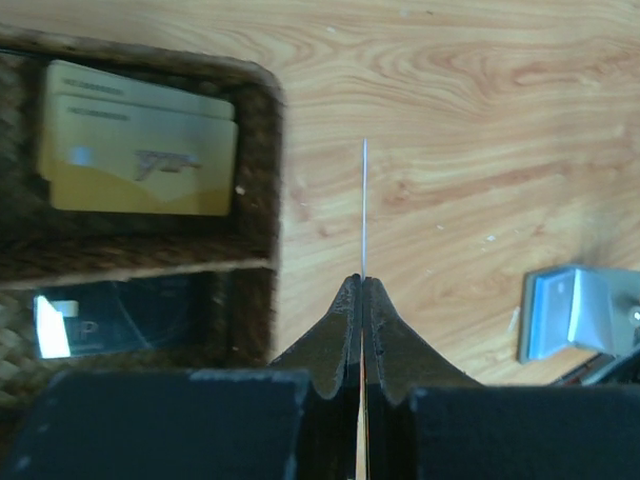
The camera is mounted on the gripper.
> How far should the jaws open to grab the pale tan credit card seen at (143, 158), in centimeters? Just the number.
5.3
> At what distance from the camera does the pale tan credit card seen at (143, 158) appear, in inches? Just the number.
9.2
